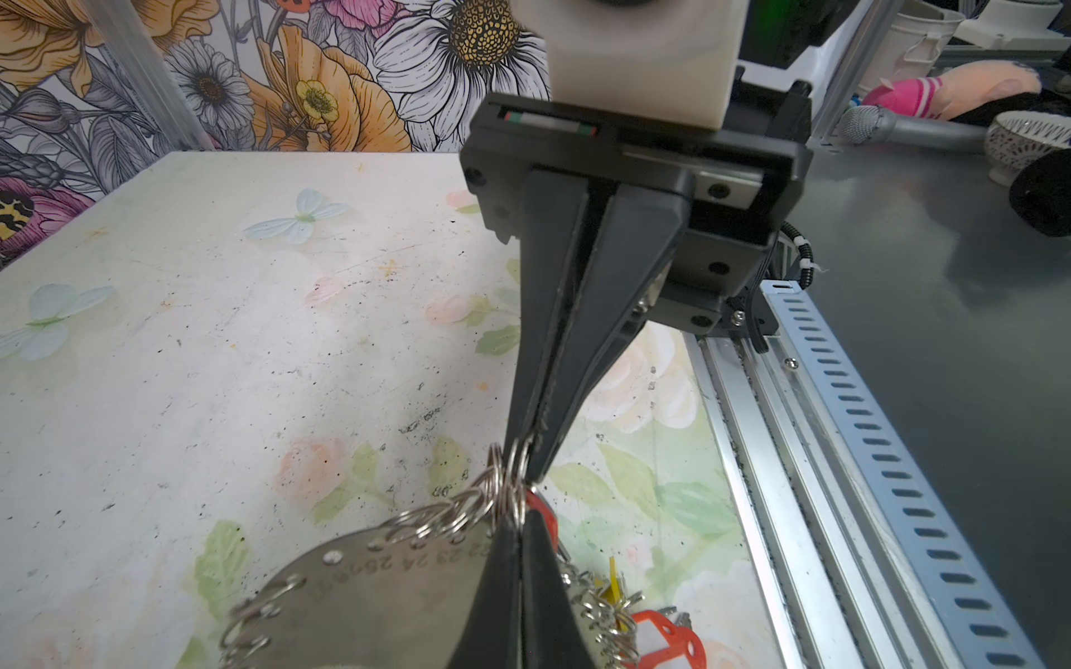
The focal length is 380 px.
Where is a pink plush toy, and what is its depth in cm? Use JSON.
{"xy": [957, 89], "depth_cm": 51.3}
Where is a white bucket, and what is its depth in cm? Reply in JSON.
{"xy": [924, 24], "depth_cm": 56.5}
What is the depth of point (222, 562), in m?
0.223
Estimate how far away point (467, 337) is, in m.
0.332
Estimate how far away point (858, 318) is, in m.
0.342
